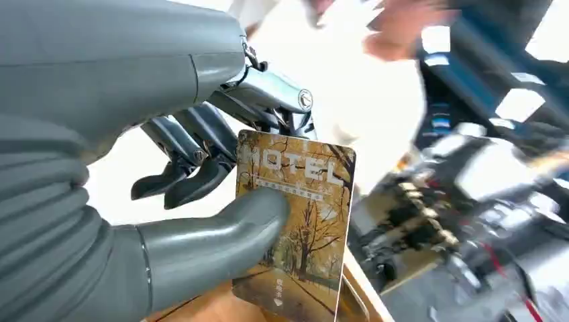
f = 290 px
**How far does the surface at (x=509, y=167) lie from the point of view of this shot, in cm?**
Depth: 141.4 cm.

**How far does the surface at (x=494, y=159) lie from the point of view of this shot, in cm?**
Depth: 146.0 cm.

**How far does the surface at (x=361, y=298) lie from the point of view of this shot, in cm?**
Depth: 17.5 cm.

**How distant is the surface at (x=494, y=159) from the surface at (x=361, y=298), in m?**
Roughly 1.636 m.

